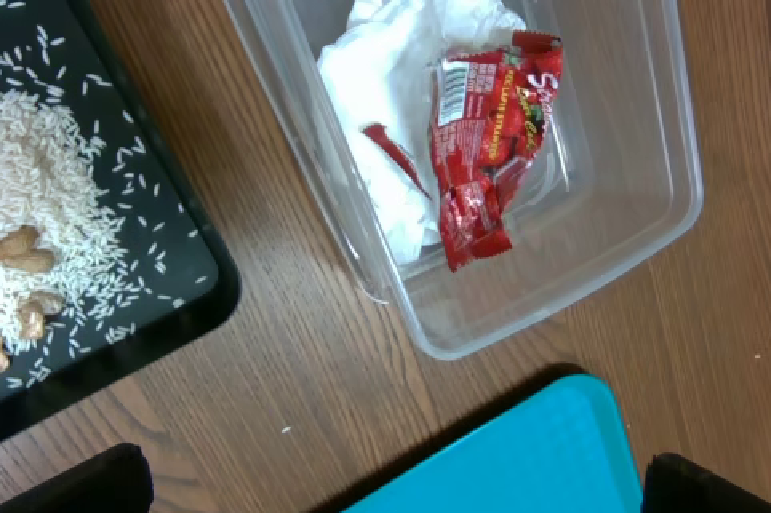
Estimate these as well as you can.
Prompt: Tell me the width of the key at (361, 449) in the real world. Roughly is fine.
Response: I can't see the key here.

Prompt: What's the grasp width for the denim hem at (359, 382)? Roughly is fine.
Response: No denim hem in view, so I can't say.

